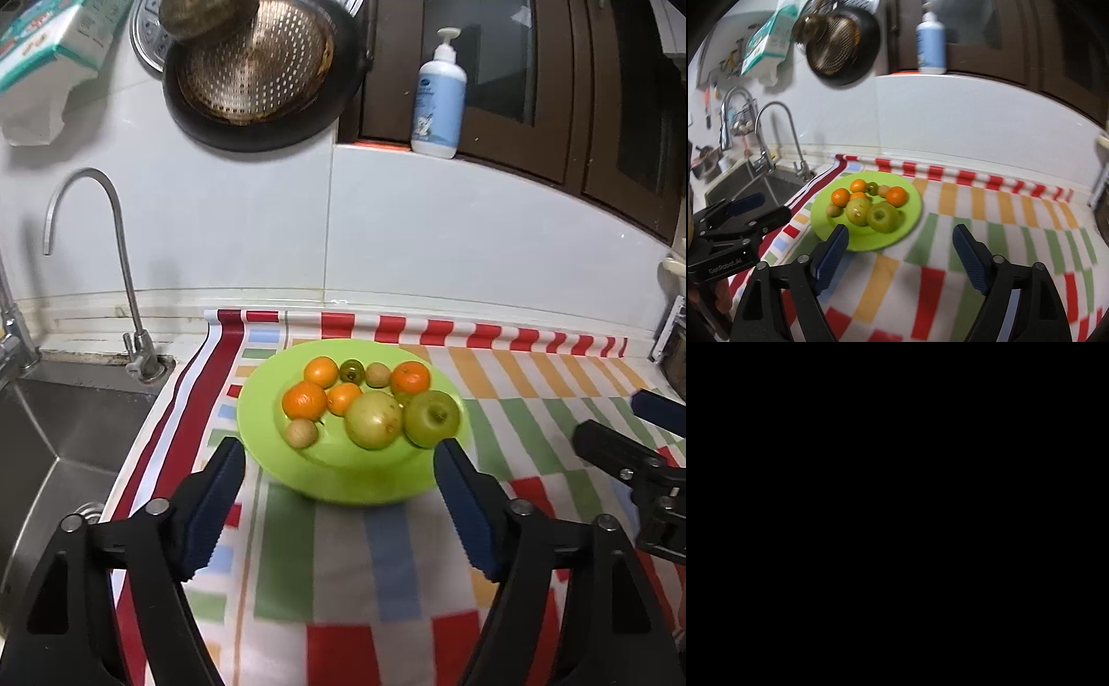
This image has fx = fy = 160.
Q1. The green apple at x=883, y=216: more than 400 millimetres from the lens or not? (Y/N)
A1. N

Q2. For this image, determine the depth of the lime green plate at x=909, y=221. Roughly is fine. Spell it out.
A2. two hundred seventy-one millimetres

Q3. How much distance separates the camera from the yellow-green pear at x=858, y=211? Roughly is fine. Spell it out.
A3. two hundred fifty-six millimetres

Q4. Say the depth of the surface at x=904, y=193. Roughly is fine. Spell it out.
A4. three hundred five millimetres

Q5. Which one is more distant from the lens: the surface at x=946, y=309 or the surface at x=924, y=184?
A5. the surface at x=924, y=184

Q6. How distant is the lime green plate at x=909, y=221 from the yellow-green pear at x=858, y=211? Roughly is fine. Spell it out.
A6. eighty-six millimetres

